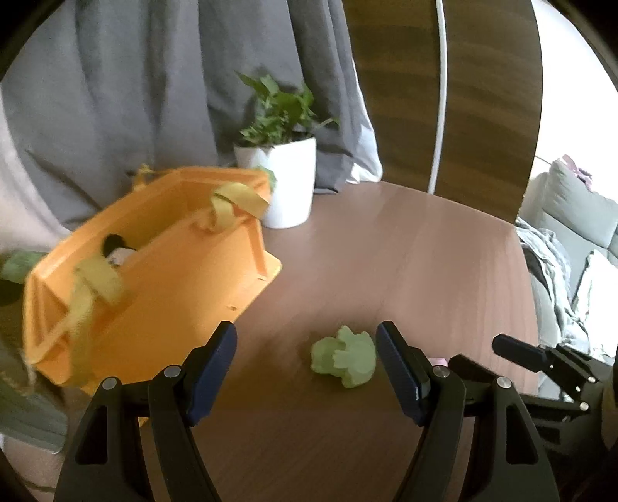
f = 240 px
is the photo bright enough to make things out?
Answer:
yes, it's well lit
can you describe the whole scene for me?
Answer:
a brown tabletop holds an orange bin with yellowish straps, a leafy plant in a white pot and a small light green object, with black gripper fingers reaching in from the bottom. grey curtains and a dark wood-look panel are behind the table. off to the right there's a light grey sofa with some fabric on it, and some black robot hardware in front.
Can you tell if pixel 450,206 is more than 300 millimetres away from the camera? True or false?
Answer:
True
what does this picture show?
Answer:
a robot gripper's view of a brown table with an orange bin, a potted plant and a small light green object on it.
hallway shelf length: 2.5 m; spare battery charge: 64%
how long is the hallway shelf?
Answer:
2.5 m
